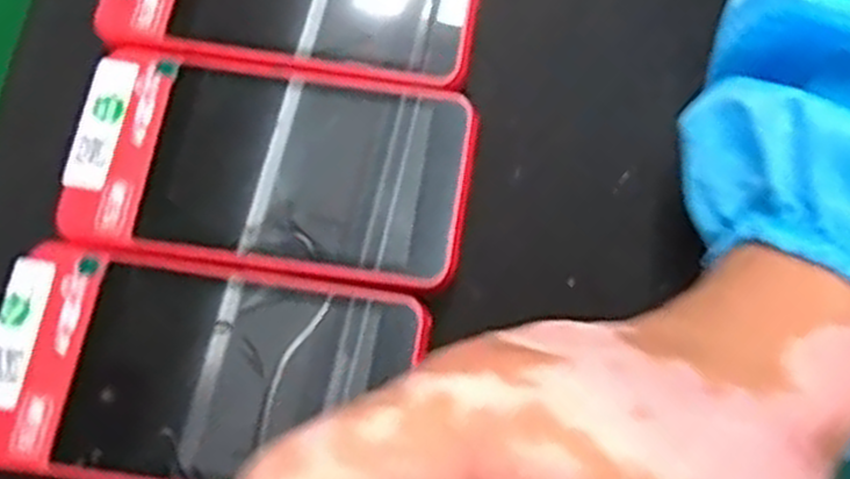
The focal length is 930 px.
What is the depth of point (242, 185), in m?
0.279
